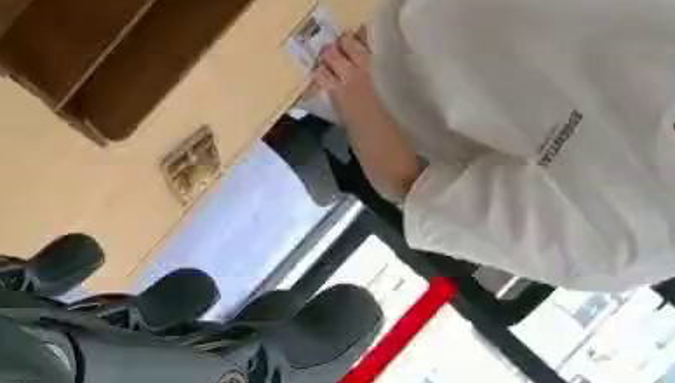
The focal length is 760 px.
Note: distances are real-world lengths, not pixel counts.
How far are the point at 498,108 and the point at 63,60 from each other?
88.4 centimetres

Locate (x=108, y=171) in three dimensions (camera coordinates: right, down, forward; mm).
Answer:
(-186, -15, 595)

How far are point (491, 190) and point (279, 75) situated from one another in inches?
19.32

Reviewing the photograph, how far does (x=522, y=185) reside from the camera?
1109 mm

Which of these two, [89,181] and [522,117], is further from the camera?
[522,117]

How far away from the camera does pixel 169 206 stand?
72.1 cm

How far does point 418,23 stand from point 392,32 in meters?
0.040

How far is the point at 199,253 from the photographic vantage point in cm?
284.5

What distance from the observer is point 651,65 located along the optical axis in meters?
1.068

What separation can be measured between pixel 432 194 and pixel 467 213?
2.13 inches

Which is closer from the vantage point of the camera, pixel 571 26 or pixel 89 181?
pixel 89 181

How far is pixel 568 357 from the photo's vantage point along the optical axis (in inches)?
142.17

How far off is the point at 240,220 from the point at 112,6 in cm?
266.7

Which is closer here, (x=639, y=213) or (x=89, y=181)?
(x=89, y=181)

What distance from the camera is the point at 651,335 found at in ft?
11.589

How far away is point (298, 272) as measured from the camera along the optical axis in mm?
3734

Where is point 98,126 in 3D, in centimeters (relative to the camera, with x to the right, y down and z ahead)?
(-10.8, -2.9, 32.8)

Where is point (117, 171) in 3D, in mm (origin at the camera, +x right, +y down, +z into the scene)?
(-182, -16, 607)

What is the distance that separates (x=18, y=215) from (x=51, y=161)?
51mm

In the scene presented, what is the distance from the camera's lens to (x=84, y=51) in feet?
1.000

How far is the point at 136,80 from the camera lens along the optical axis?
32.7 cm
